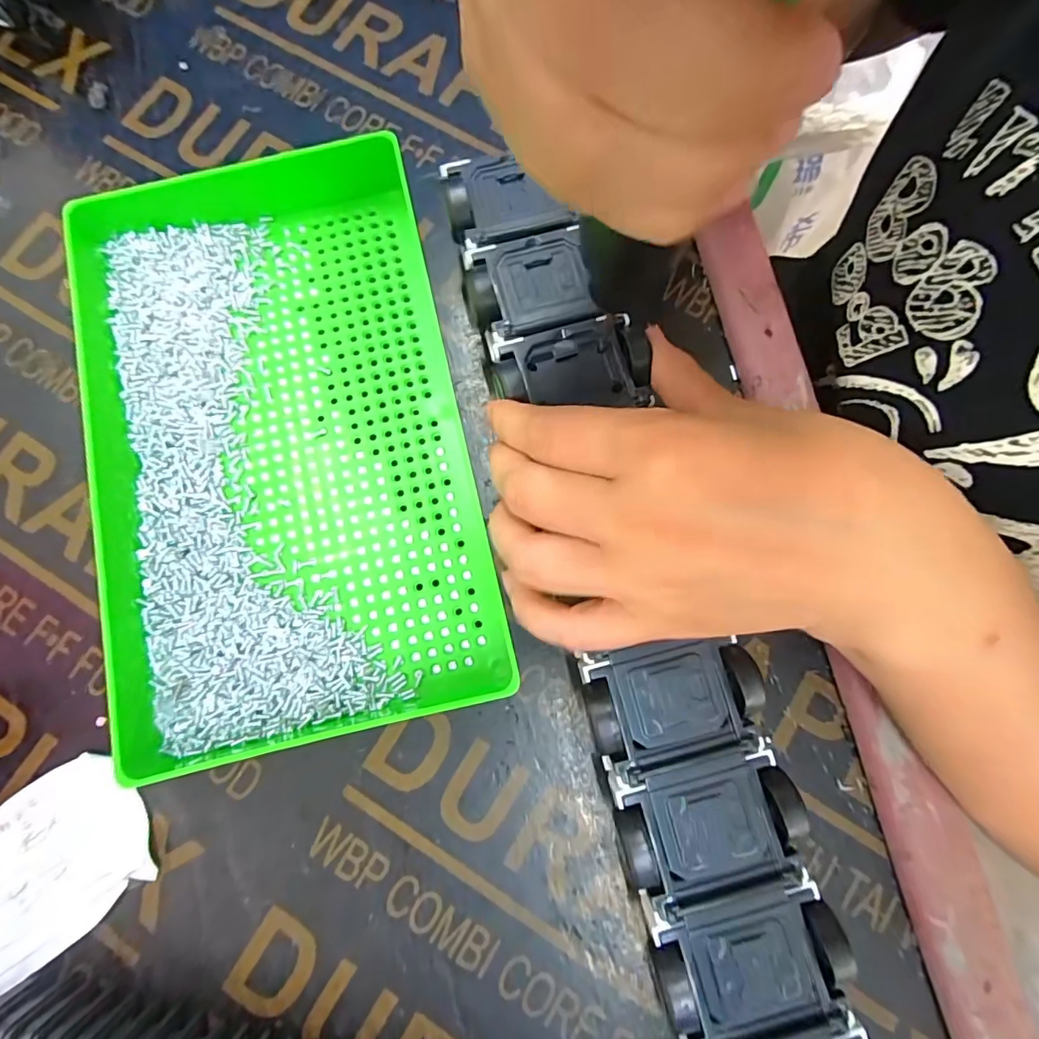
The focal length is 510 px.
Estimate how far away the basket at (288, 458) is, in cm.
22.3
